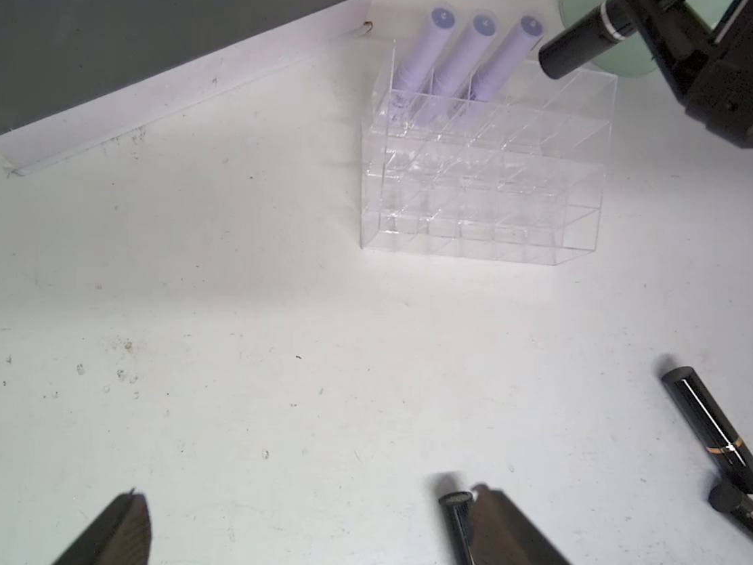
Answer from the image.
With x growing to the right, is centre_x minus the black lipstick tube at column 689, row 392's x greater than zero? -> No
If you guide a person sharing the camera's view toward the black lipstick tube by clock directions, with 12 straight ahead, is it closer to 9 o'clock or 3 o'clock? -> 3 o'clock
